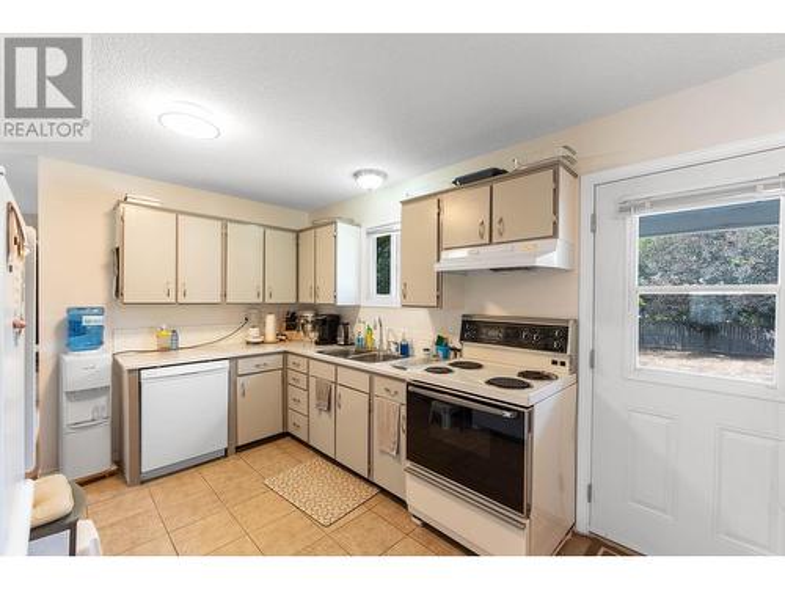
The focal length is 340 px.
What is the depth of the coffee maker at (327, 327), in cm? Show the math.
Edge pixels: (327, 313), (327, 345)
Actual size ~ 32.6 cm
Apparent size = 345 - 313 = 32 px
Depth = focal length * actual size / apparent size = 340 * 32.6 / 32 = 346.4 cm
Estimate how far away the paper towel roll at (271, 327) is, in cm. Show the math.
Edge pixels: (270, 313), (270, 343)
Actual size ~ 31.3 cm
Apparent size = 343 - 313 = 30 px
Depth = focal length * actual size / apparent size = 340 * 31.3 / 30 = 354.7 cm
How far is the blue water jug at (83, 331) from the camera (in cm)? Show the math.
Edge pixels: (86, 306), (85, 351)
Actual size ~ 32.8 cm
Apparent size = sqrt((86 - 85)**2 + (351 - 306)**2) = 45 px
Depth = focal length * actual size / apparent size = 340 * 32.8 / 45 = 247.8 cm
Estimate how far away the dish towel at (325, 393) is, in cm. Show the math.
Edge pixels: (323, 379), (323, 411)
Actual size ~ 25.7 cm
Apparent size = 411 - 379 = 32 px
Depth = focal length * actual size / apparent size = 340 * 25.7 / 32 = 273.1 cm
